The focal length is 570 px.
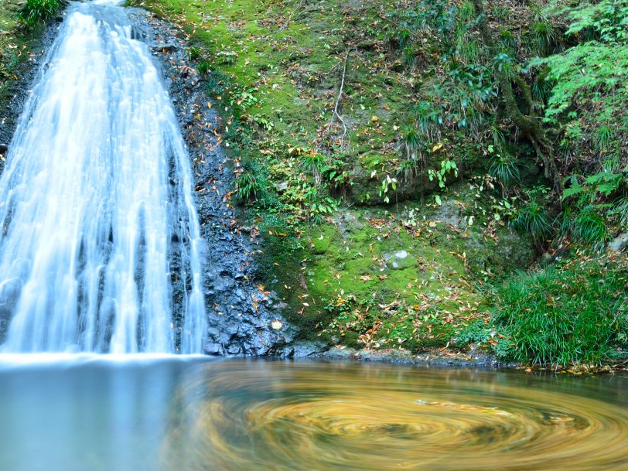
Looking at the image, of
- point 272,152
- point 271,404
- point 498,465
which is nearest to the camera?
point 498,465

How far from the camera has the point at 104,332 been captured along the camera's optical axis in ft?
22.3

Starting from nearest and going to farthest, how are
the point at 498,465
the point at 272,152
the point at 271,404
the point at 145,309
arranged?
the point at 498,465, the point at 271,404, the point at 145,309, the point at 272,152

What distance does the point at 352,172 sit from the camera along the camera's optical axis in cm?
845

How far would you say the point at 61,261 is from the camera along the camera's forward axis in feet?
23.4

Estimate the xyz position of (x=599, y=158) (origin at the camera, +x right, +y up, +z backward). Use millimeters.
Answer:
(4289, 1153, -8649)

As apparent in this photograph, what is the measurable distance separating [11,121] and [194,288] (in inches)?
151

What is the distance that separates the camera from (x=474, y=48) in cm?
948

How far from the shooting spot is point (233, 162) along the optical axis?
27.8 feet

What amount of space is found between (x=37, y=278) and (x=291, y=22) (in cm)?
670

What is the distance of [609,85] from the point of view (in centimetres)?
739

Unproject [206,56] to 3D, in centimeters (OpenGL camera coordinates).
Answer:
(-189, 313, -993)

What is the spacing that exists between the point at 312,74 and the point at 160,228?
12.8 ft

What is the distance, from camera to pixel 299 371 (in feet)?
19.2

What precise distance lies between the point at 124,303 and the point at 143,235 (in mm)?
1000

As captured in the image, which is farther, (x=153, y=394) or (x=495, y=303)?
(x=495, y=303)

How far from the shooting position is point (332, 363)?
656 cm

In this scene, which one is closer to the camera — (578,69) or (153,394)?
(153,394)

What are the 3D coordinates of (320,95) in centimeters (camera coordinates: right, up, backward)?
(11, 232, -943)

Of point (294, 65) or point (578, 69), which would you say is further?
point (294, 65)

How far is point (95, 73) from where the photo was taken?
29.9 feet

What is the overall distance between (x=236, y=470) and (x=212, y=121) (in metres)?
6.88

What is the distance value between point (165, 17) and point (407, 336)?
26.0 feet
